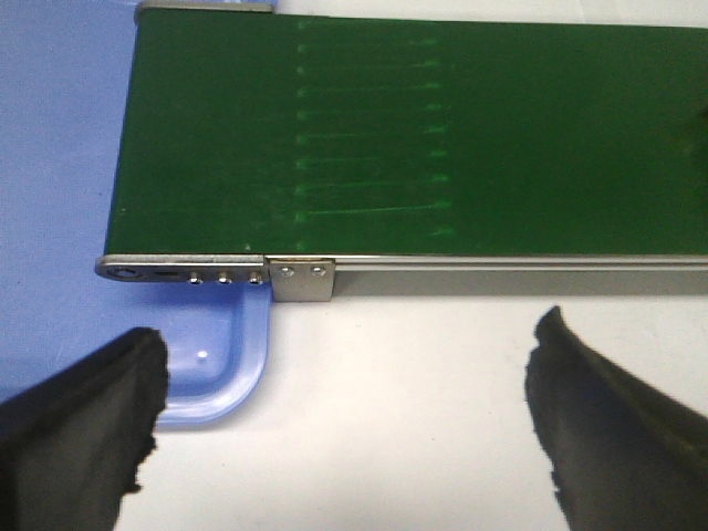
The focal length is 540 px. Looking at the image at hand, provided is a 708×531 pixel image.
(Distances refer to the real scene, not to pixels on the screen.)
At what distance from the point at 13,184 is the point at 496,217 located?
0.953ft

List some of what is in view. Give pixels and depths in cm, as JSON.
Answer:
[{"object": "blue tray", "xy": [55, 188], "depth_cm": 33.9}, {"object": "small metal bracket", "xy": [301, 280], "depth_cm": 28.9}]

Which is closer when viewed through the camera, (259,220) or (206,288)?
(259,220)

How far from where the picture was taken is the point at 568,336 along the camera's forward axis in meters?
0.097

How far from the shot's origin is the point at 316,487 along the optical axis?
11.68 inches

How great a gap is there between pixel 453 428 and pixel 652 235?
0.151 metres

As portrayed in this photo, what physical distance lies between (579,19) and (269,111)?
0.901 ft

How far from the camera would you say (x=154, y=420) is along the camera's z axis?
105 millimetres

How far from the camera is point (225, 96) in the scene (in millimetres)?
297

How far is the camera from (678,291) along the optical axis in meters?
0.351

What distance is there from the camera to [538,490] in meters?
0.303

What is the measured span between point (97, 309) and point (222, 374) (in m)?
0.084

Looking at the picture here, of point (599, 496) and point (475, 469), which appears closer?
point (599, 496)

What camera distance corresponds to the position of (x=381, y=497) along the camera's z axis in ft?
0.976

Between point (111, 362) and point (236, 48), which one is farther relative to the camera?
point (236, 48)

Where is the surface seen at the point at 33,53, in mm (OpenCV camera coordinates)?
(-218, -127, 372)

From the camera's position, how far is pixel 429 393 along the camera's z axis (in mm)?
319

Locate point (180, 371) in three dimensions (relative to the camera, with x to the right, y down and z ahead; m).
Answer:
(-0.098, 0.073, 0.307)
